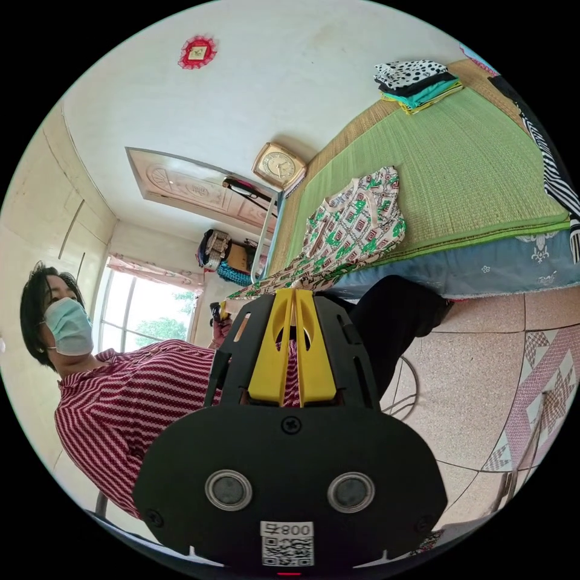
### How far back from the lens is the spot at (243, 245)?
~2336 millimetres.

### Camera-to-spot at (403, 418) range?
~530 millimetres.

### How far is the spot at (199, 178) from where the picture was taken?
~1220 millimetres.

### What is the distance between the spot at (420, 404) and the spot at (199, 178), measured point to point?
~2208 millimetres.

